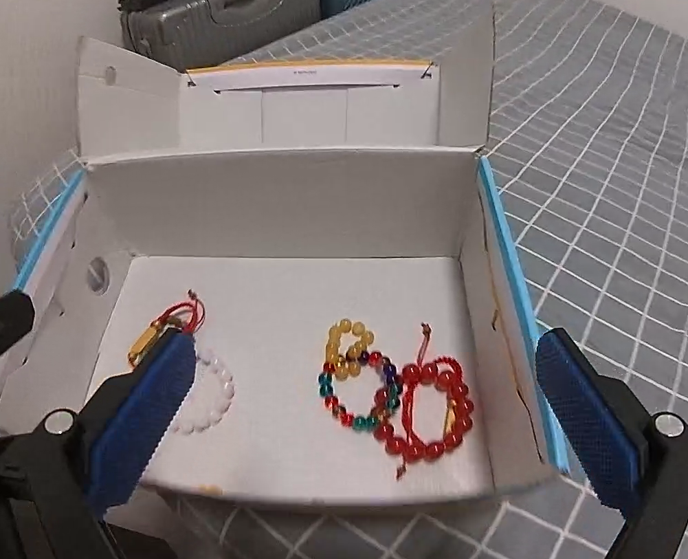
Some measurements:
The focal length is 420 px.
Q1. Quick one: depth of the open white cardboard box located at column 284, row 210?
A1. 0.35 m.

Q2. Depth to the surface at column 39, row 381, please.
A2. 0.26 m.

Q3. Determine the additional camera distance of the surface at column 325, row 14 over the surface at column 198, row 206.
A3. 0.59 m.

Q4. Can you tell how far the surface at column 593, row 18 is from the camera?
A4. 0.78 m.

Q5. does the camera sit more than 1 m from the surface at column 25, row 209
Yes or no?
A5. No.

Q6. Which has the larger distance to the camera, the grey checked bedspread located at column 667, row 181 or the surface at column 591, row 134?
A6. The surface at column 591, row 134.

